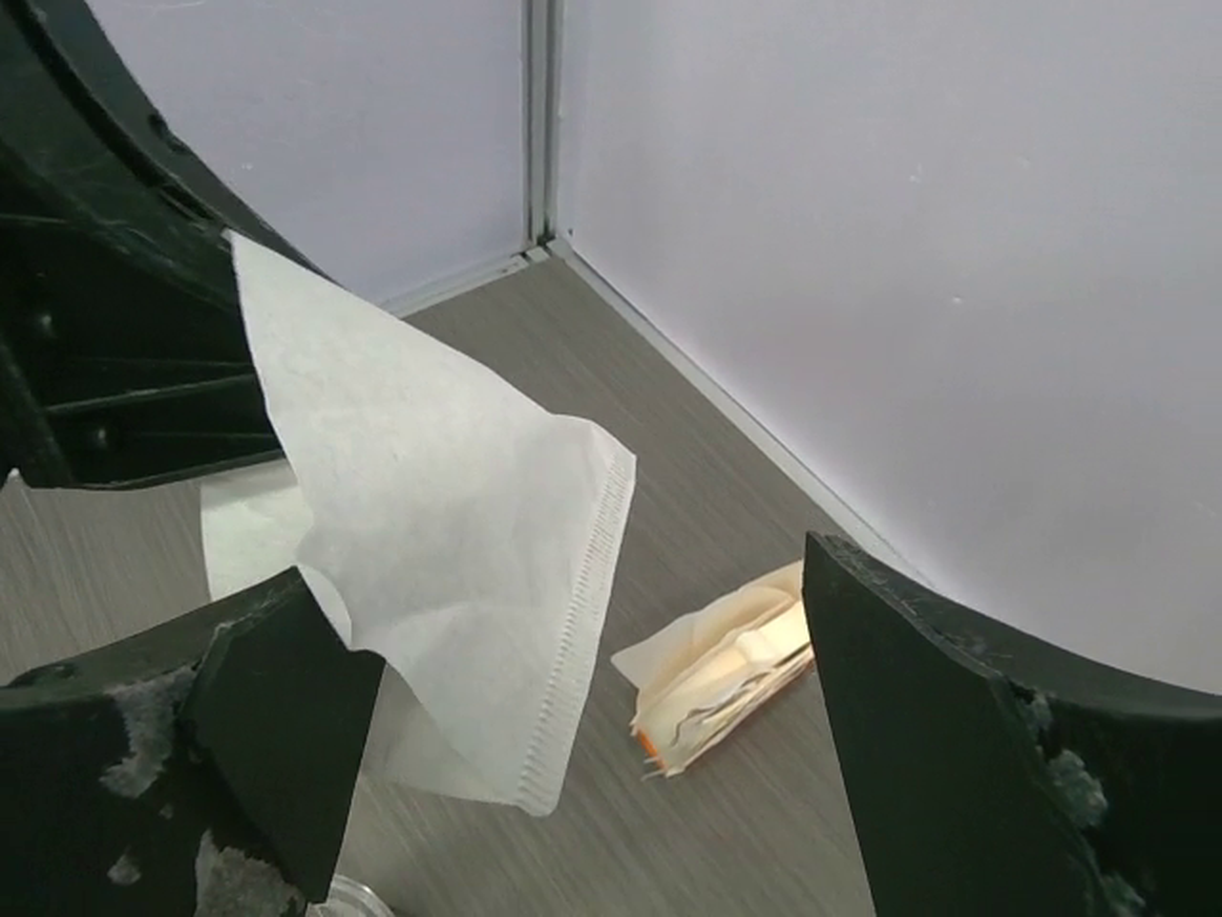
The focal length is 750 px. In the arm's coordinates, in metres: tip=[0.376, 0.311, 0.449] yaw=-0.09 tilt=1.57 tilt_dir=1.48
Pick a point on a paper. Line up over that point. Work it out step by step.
Paper: pixel (447, 514)
Spot straight below the gripper: (594, 583)
Offset right in the image ≈ -0.029 m
Offset up in the image ≈ -0.002 m
Image right, in the arm's axes = (cos(yaw), sin(yaw)) = (cos(-0.09), sin(-0.09)) = (0.996, -0.090)
Image up, in the arm's axes = (-sin(yaw), cos(yaw)) = (0.090, 0.996)
Move = offset right * image right + offset up * image up = -0.029 * (0.996, -0.090) + (-0.002) * (0.090, 0.996) = (-0.029, 0.001) m
New position = tip + move = (0.376, 0.311) + (-0.029, 0.001) = (0.347, 0.312) m
Length of the move = sqrt((-0.029)^2 + 0.001^2) = 0.029 m
Lined up before moving (within 0.02 m)? 0.029 >= 0.02, so no
